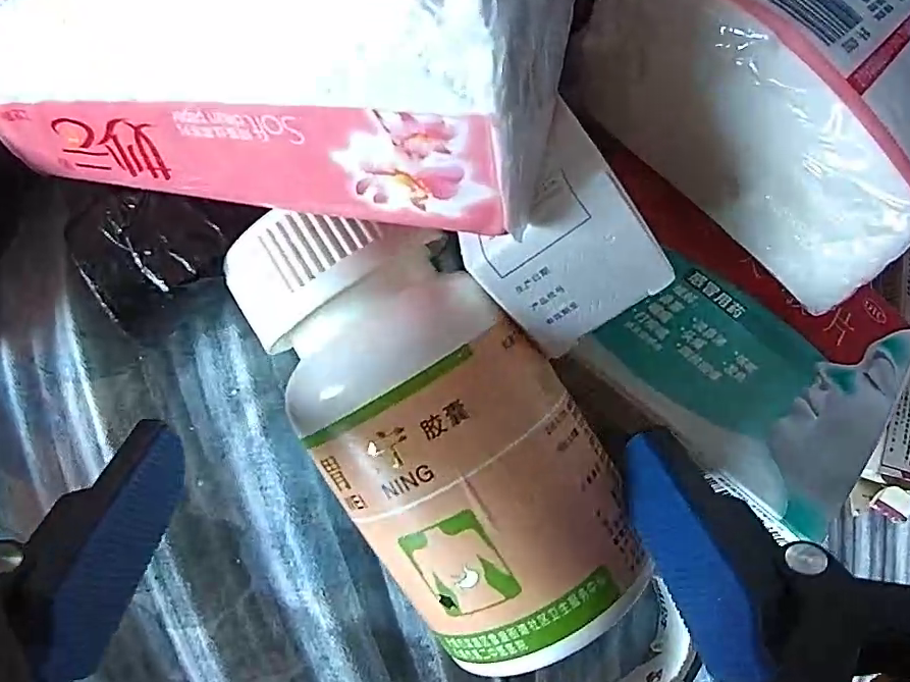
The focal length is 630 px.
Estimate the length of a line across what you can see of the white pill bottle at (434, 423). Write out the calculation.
Actual size ≈ 4.7 cm
Edges: (333, 491), (540, 353)
Size in the image = √((540 − 333)² + (491 − 353)²) = 249 px
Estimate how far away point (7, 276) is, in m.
0.145
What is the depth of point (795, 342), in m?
0.134
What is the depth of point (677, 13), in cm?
11.5
